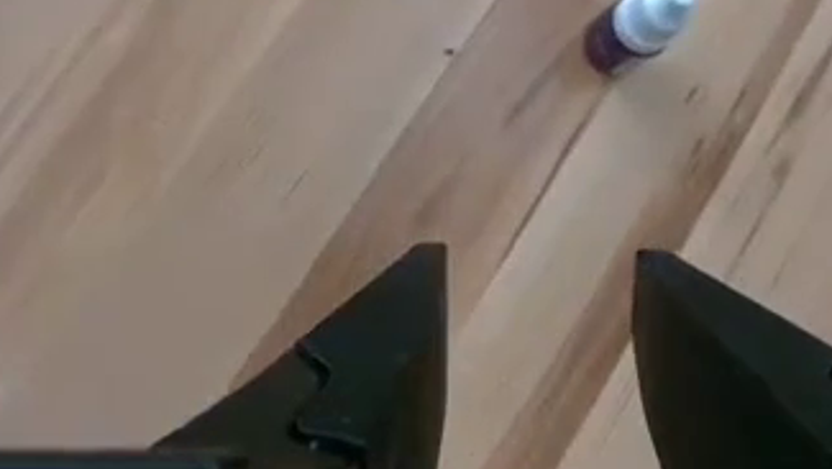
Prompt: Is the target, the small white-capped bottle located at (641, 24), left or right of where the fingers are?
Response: right

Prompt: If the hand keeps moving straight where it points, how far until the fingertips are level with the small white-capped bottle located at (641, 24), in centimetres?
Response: 11.6 cm

